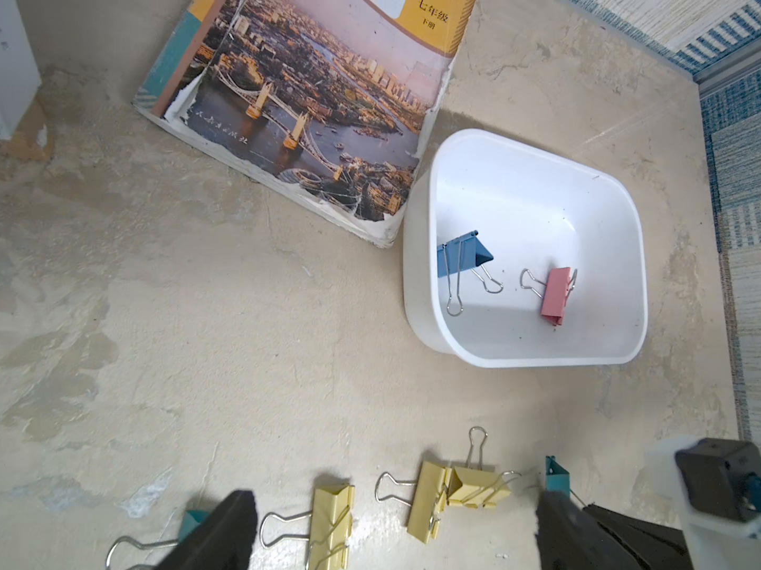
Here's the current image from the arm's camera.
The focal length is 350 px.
The end effector points straight at the book at [302, 88] after shifting 0.068 m left and 0.104 m up.
For the fingertips to be even with the book at [302, 88], the arm must advance 0.227 m.
